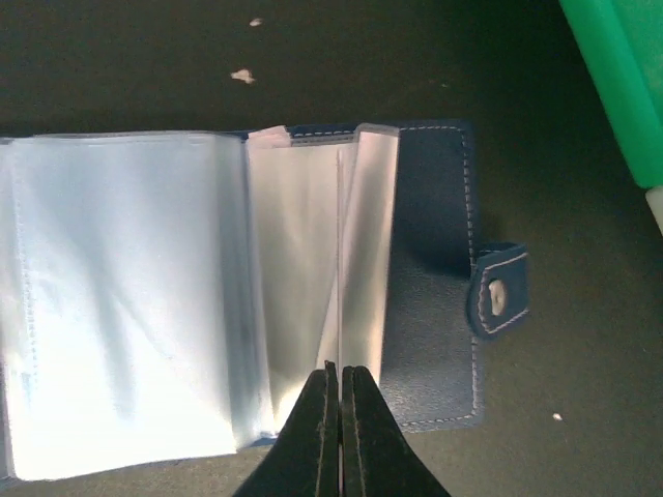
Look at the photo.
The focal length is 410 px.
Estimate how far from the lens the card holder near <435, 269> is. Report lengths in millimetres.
131 mm
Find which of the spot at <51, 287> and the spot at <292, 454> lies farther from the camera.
the spot at <51, 287>
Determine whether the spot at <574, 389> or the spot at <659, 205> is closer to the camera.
the spot at <659, 205>
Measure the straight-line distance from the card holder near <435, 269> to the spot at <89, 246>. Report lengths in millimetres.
104 mm
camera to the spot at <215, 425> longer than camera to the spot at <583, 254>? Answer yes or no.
no
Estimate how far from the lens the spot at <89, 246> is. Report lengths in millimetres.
114 mm
